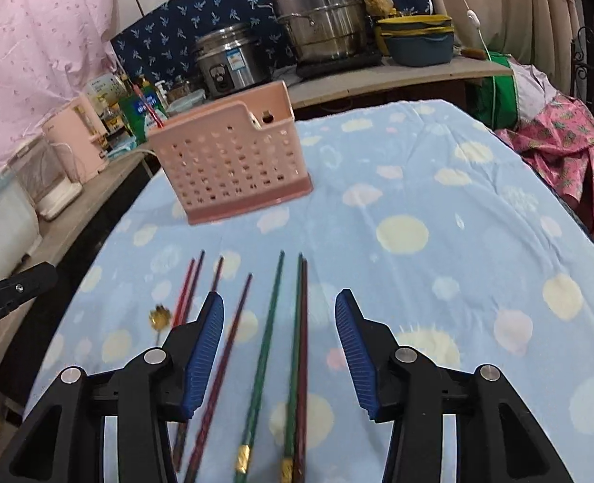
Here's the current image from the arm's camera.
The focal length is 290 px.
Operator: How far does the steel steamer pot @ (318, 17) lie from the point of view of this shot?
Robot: 26.8 inches
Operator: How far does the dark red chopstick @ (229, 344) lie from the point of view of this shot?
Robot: 9.8 inches
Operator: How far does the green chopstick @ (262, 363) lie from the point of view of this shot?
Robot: 8.8 inches
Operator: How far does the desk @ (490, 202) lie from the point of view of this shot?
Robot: 10.9 inches
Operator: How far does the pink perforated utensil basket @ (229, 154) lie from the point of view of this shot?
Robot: 13.4 inches
